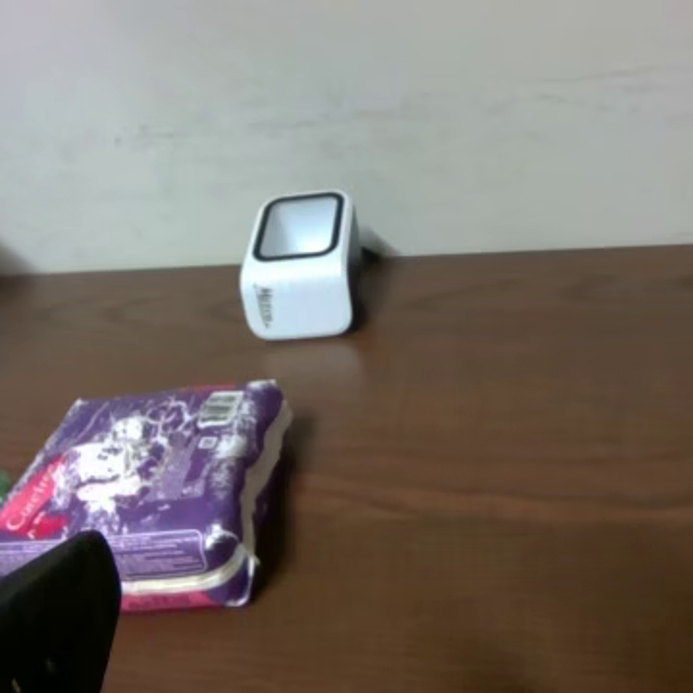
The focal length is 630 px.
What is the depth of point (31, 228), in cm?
70.9
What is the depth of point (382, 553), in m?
0.315
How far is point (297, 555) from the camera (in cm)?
32.1
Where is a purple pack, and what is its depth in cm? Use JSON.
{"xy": [153, 468], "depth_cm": 30.0}
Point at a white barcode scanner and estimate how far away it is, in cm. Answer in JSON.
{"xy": [301, 258], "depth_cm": 49.4}
